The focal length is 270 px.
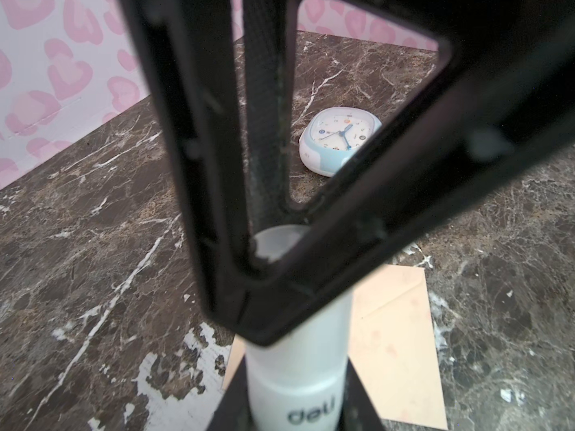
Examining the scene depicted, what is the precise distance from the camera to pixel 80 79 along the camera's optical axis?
0.463m

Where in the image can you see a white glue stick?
(294, 369)

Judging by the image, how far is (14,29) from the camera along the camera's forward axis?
15.14 inches

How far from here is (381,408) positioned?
19.5 centimetres

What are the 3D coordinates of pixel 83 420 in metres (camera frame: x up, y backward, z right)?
(-0.147, -0.219, -0.157)

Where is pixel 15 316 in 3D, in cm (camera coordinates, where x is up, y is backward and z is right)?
(-9.4, -28.0, -26.9)

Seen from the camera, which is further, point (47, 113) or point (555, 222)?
point (47, 113)

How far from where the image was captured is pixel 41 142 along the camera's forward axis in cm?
45.3

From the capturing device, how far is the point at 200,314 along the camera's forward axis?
255mm

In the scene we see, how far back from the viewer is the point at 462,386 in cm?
19.7

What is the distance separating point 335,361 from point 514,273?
259 millimetres

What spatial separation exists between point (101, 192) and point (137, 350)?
0.737 feet

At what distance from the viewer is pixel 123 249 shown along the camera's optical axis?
0.311 m

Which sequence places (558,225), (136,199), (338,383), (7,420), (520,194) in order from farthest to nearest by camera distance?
(136,199), (520,194), (558,225), (7,420), (338,383)

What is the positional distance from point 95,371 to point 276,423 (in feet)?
0.821

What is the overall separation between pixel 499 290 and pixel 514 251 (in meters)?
0.045

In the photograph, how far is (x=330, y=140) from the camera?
329 mm

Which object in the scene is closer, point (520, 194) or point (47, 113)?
point (520, 194)
